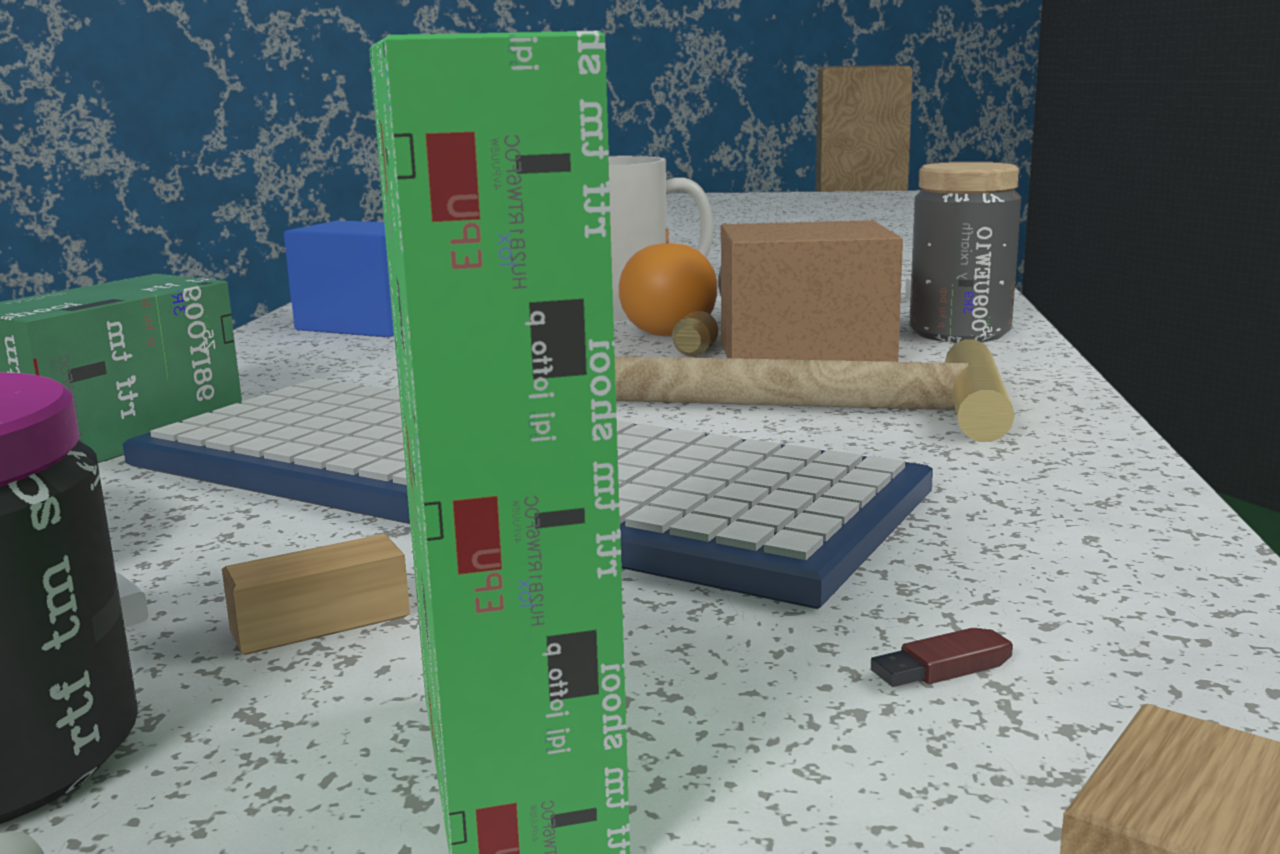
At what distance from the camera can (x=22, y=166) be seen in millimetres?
2330

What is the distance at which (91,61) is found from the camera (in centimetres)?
234.0

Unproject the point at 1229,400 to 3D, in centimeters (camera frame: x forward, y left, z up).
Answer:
(305.6, -150.4, 6.8)

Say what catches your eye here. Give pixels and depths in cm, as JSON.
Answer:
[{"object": "hammer", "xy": [831, 384], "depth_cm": 63.5}, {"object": "block", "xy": [340, 278], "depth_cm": 84.9}]

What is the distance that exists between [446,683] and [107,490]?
1.170 ft

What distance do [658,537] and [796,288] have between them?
12.16 inches

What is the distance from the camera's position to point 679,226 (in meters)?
1.388

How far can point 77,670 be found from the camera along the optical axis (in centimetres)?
30.9

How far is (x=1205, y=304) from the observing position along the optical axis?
3075mm

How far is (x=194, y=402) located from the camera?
630 millimetres

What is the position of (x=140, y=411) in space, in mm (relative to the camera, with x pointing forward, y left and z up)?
(603, 252, 8)

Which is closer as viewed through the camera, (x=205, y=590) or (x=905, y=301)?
(x=205, y=590)

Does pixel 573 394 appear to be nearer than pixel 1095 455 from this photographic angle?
Yes

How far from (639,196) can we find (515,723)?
64.6 cm

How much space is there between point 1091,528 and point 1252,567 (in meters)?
0.060

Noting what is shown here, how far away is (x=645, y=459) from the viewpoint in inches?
20.43

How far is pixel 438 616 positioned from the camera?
0.826 ft
